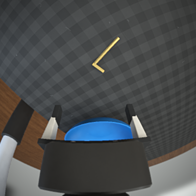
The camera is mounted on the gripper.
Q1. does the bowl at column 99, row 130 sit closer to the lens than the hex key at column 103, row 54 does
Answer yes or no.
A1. No.

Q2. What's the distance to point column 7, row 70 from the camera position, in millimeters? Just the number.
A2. 174

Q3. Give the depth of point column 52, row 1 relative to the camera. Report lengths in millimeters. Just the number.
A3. 110

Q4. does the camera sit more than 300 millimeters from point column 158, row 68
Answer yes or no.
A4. No.

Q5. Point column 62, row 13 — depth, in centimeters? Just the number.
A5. 12.4

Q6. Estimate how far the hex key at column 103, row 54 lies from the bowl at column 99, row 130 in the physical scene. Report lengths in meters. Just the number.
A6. 0.202

